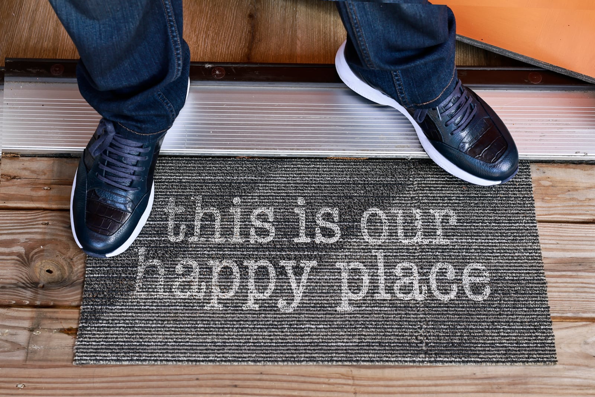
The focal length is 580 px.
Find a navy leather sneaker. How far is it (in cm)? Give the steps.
Position in the image: (453, 130)
Edges: (335, 62), (517, 167)
Size in the image = √((517 - 335)² + (167 - 62)²) = 210 px
Real size ≈ 29.7 cm
Distance from the camera = focal length · real size / size in the image = 580 · 29.7 / 210 = 82.0 cm
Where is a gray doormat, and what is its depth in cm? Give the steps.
Position in the image: (321, 268)
Edges: (86, 279), (543, 265)
Size in the image = √((543 - 86)² + (279 - 265)²) = 457 px
Real size ≈ 64.3 cm
Distance from the camera = focal length · real size / size in the image = 580 · 64.3 / 457 = 81.6 cm
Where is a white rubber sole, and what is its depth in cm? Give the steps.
Position in the image: (136, 228)
Edges: (86, 253), (188, 80)
Size in the image = √((188 - 86)² + (253 - 80)²) = 201 px
Real size ≈ 28.1 cm
Distance from the camera = focal length · real size / size in the image = 580 · 28.1 / 201 = 81.1 cm
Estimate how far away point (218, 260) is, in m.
0.817
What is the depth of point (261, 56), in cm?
92.9
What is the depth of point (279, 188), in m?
0.846
